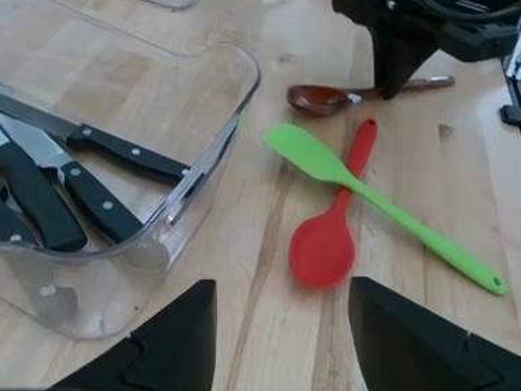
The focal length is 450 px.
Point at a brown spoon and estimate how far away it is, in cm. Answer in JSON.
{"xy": [315, 99], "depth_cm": 38.5}
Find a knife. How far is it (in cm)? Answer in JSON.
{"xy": [4, 157], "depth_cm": 28.7}
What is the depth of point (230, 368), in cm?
23.7
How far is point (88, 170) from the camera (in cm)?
30.5
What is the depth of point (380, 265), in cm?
30.0
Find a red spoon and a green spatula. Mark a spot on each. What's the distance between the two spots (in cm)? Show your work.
Red spoon: at (322, 244), depth ~ 28.6 cm
Green spatula: at (294, 143), depth ~ 33.0 cm
Gap across the image ~ 7.2 cm
Depth gap = 33.0 - 28.6 = 4.4 cm
Distance = sqrt(gap across the image**2 + depth gap**2) = sqrt(7.2**2 + 4.4**2) = 8.4 cm
